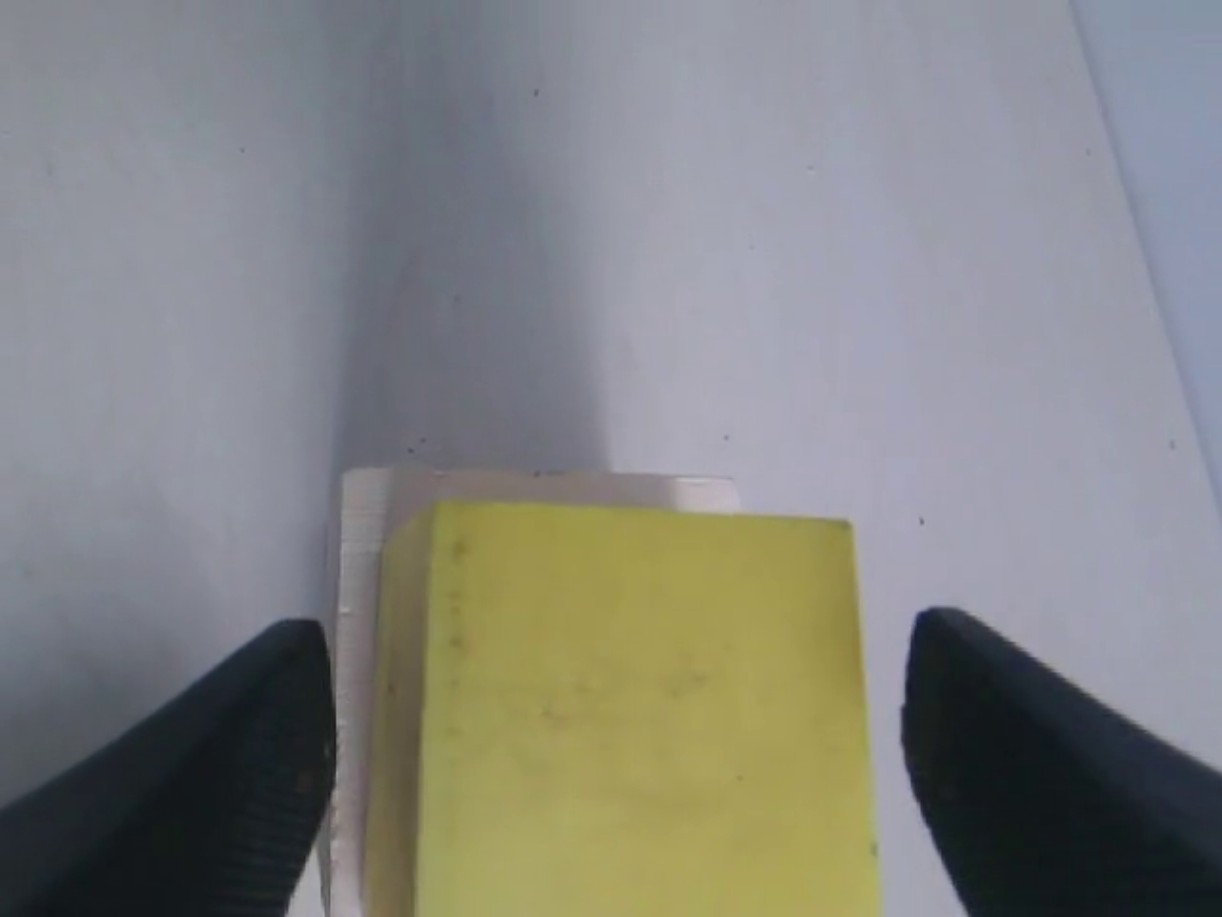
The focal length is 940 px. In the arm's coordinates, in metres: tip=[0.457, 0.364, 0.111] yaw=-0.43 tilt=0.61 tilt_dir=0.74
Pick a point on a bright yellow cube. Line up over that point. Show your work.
Bright yellow cube: pixel (621, 709)
Where the gripper would land: (620, 686)
Error right in the picture ≈ 0.000 m
Error up in the picture ≈ -0.003 m
Picture right, in the arm's axes = (cos(yaw), sin(yaw)) = (cos(-0.43), sin(-0.43)) = (0.909, -0.417)
Picture up, in the arm's axes = (-sin(yaw), cos(yaw)) = (0.417, 0.909)
Move = error right × picture right + error up × picture up = 0.000 × (0.909, -0.417) + (-0.003) × (0.417, 0.909) = (-0.001, -0.003) m
Target = tip + move = (0.457, 0.364) + (-0.001, -0.003) = (0.456, 0.361) m
Distance to move = √((-0.001)² + (-0.003)²) = 0.003 m
Lined up to begin with (within 0.02 m)? 0.003 < 0.02, so yes
